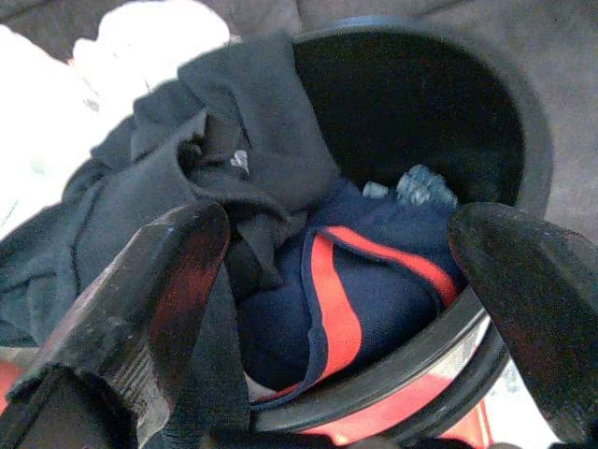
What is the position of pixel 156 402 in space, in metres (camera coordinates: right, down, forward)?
(-0.024, 0.031, 0.064)

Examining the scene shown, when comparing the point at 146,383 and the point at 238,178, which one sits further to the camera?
the point at 238,178

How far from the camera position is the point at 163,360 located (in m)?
0.065

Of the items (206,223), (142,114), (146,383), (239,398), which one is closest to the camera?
(146,383)

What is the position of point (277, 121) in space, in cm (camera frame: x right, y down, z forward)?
(-1.5, -7.1, 27.2)

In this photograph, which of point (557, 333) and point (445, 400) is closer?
point (557, 333)

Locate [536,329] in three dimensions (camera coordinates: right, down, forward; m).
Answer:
(0.045, 0.021, 0.072)

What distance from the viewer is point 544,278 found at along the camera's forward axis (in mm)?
69

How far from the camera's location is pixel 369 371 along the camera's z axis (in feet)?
0.423

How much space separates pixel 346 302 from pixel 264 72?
0.200 m

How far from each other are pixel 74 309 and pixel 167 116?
0.823 feet

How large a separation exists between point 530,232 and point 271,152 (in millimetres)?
195

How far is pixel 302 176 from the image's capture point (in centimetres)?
25.1

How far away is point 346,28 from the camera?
290 mm

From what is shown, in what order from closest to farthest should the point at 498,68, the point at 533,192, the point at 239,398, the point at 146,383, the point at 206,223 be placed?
1. the point at 146,383
2. the point at 206,223
3. the point at 239,398
4. the point at 533,192
5. the point at 498,68

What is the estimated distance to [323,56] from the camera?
0.313 meters

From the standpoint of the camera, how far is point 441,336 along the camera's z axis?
0.128 meters

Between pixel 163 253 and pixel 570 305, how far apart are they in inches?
2.79

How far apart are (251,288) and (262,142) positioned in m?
0.106

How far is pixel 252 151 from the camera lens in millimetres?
247

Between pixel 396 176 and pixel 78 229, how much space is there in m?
0.276

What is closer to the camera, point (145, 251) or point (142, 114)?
point (145, 251)

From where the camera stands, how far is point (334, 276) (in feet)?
0.608
